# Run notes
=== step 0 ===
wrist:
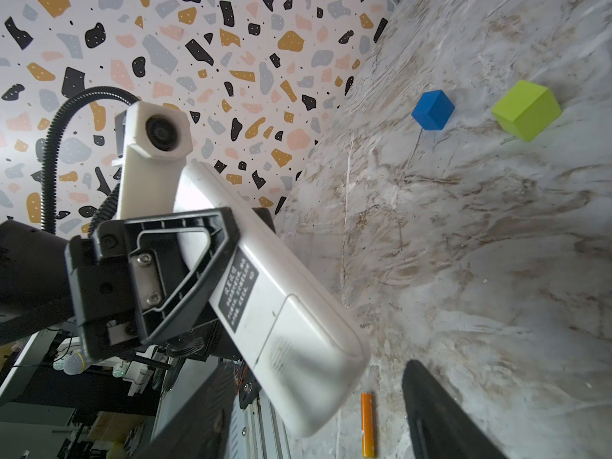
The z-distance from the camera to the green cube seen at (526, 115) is nineteen centimetres.
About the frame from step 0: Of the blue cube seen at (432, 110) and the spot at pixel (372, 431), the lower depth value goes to the spot at pixel (372, 431).
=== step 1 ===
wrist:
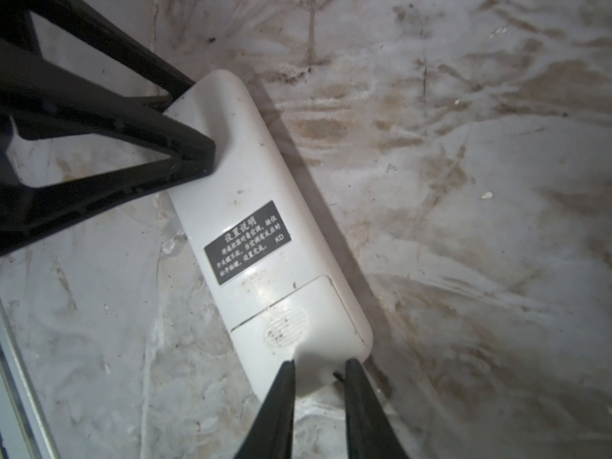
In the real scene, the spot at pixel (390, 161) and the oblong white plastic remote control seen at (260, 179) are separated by five centimetres, point to point.
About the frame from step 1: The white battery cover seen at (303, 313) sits ten centimetres from the camera.
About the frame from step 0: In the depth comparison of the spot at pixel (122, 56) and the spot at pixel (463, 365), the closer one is the spot at pixel (463, 365).
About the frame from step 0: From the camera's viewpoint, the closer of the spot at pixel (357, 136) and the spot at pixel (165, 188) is the spot at pixel (165, 188).
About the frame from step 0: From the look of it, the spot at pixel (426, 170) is twenty-nine centimetres from the camera.
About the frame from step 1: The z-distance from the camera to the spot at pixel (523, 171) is nine centimetres.
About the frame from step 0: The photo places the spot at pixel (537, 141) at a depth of twenty centimetres.
